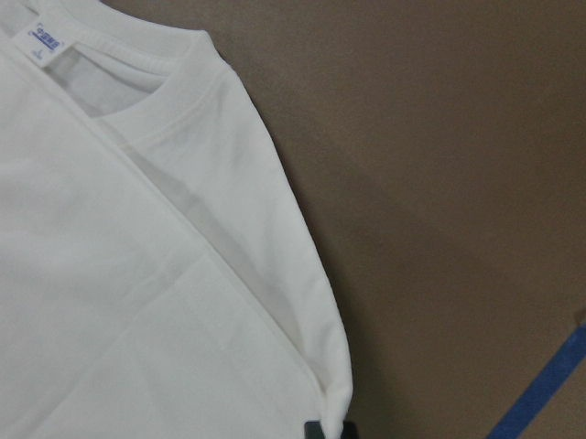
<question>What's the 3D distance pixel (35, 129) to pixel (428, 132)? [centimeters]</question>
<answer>Approx. 21.7 cm</answer>
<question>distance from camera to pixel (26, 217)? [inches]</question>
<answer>Approx. 9.5 in</answer>
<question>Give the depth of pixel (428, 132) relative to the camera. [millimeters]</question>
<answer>Approx. 209 mm</answer>
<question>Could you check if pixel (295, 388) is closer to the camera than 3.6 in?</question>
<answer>No</answer>
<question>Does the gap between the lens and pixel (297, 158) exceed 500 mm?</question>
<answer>No</answer>
